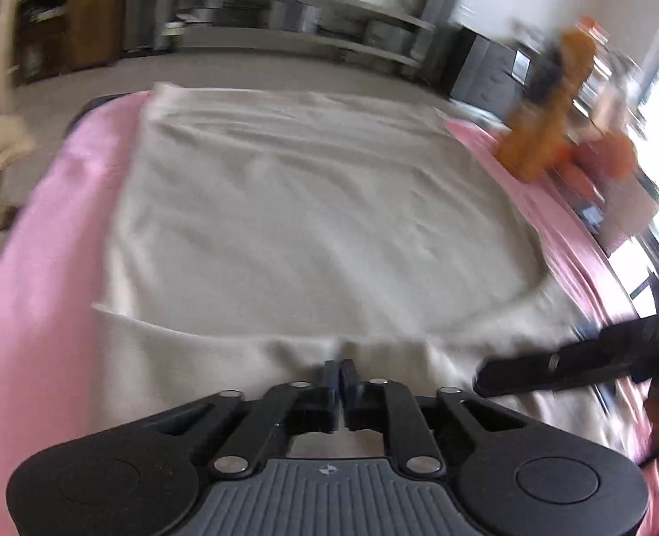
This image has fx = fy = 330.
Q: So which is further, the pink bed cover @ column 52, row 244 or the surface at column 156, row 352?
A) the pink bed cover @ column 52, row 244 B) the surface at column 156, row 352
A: A
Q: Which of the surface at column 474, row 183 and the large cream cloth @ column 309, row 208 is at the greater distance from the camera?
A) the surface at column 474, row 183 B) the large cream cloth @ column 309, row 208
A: A
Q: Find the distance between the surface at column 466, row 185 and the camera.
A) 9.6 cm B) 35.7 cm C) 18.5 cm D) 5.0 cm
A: B
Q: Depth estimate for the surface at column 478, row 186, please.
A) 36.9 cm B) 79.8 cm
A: A
